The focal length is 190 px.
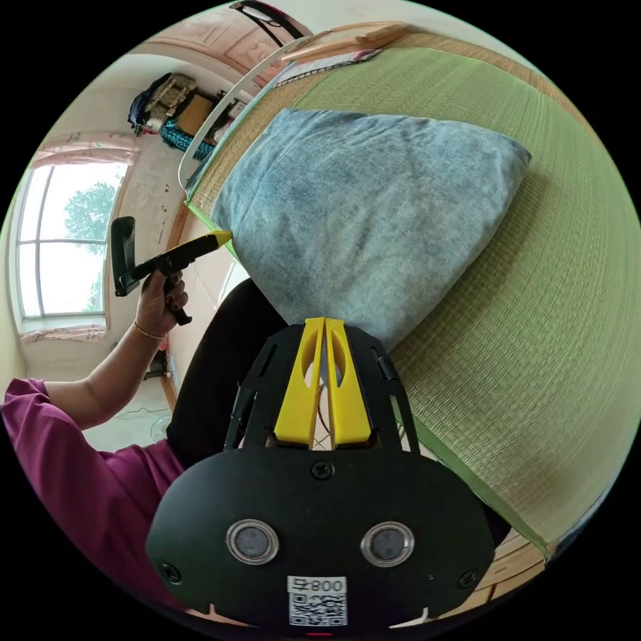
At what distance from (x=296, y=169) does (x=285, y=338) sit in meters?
0.210

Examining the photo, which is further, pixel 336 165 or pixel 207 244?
pixel 207 244

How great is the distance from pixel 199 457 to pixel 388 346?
34.2 centimetres

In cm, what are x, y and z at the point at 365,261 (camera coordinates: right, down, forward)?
(3.8, -5.9, 16.4)

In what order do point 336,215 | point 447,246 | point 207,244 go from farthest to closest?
point 207,244, point 336,215, point 447,246

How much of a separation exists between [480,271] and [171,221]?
3312mm

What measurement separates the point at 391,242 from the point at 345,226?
0.047 meters

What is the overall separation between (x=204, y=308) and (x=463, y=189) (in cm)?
205.3

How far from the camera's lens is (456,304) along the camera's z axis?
0.156 m

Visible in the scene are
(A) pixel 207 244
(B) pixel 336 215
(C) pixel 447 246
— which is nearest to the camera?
(C) pixel 447 246

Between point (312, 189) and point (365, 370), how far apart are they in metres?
0.195

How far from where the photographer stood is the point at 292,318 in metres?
0.222

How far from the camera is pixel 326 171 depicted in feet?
0.541

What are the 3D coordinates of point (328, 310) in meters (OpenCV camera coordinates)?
(0.005, -0.016, 0.193)

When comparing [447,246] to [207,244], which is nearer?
[447,246]

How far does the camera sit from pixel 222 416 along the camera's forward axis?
0.250m

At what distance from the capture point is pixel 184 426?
24.8 centimetres

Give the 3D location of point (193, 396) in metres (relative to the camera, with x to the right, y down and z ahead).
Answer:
(-0.221, 0.121, 0.260)

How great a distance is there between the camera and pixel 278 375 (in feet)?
0.261

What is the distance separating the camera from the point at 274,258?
0.712ft

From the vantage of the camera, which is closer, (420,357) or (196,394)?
(420,357)

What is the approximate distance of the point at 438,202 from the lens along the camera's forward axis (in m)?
0.133

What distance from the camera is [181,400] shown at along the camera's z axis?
268 mm
